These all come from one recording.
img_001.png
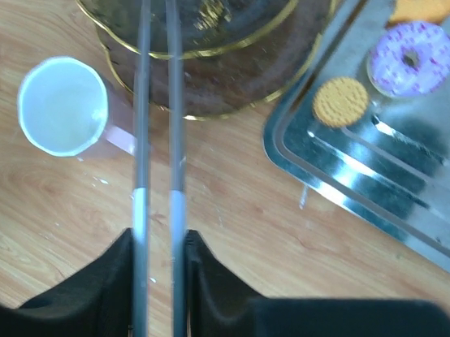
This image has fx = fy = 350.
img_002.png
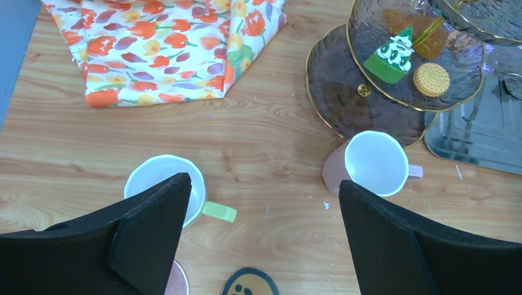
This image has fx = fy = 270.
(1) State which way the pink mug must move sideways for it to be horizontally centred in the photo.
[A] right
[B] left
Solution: B
